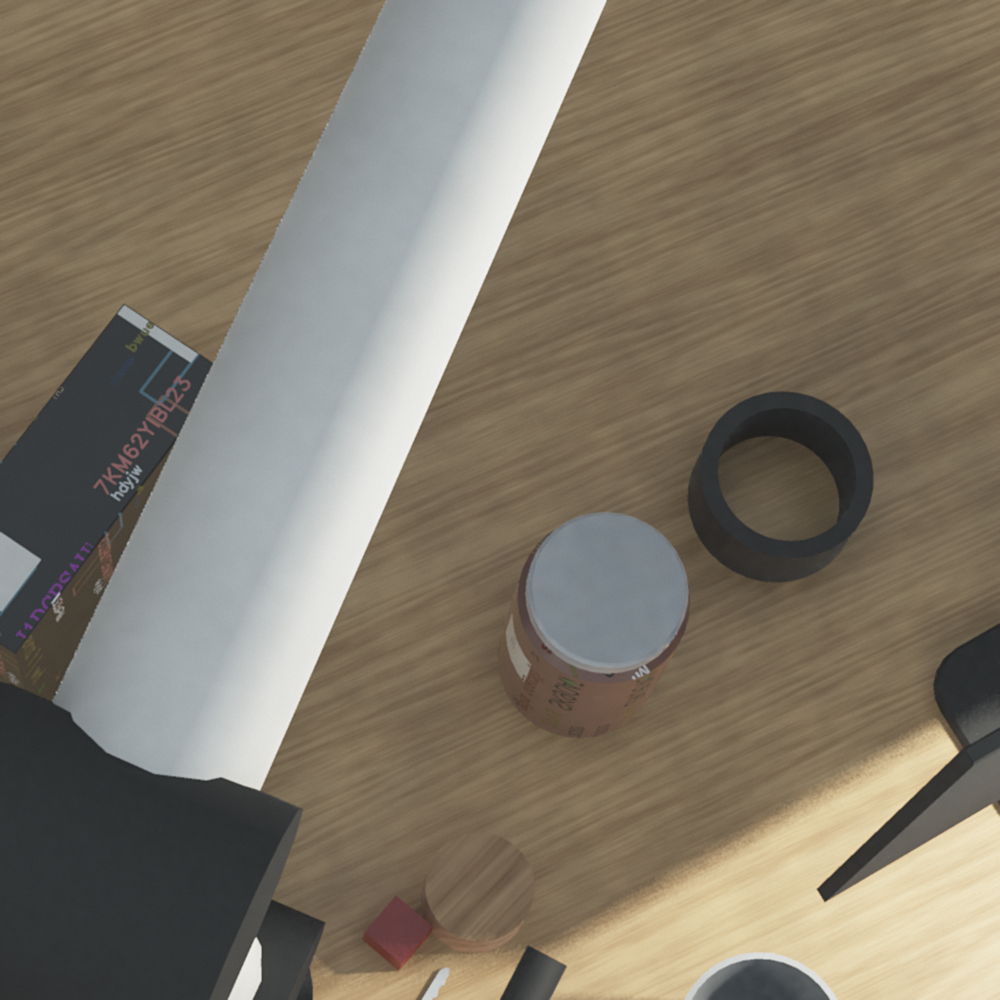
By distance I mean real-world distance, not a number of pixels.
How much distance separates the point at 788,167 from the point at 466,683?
0.363 meters

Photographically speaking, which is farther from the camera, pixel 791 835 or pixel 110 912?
pixel 791 835

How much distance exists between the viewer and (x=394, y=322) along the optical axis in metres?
0.977

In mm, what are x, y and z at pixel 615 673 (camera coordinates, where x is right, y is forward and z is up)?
(58, 1489, -87)

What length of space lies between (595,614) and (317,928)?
20.8cm

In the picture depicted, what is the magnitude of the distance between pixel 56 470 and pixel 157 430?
51 millimetres

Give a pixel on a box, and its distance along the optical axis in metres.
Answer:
(85, 490), 1.398 metres

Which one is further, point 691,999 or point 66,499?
point 691,999

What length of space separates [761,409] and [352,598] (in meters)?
0.246

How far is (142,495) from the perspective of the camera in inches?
55.70

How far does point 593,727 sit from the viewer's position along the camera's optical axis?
5.198 ft

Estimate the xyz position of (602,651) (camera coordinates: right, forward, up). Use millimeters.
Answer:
(51, 1476, -75)

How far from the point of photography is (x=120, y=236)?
167.7 centimetres

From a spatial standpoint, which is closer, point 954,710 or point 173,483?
point 173,483

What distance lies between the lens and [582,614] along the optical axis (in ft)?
4.857

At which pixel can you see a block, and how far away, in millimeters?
(397, 933), 1546 millimeters

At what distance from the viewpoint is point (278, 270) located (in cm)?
98.7

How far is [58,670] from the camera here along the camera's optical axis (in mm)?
1480

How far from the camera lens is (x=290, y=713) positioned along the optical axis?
3.117 feet
